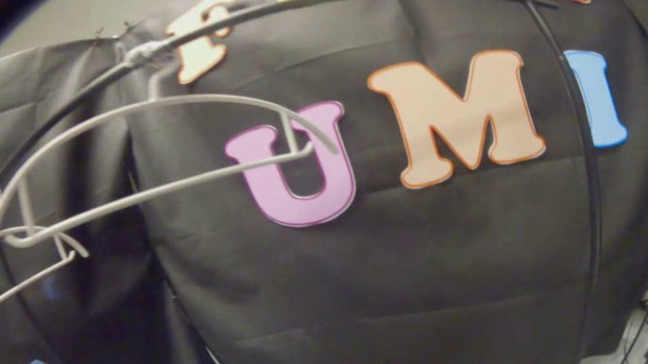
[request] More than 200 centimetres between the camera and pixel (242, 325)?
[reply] No
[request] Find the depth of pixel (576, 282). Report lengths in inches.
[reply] 20.7 inches
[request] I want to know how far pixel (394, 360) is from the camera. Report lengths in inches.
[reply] 25.1 inches
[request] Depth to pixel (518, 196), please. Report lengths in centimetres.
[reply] 57.4 centimetres
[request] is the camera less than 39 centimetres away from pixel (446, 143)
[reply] No
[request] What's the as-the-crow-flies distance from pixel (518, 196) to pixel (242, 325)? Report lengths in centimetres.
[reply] 80.7 centimetres
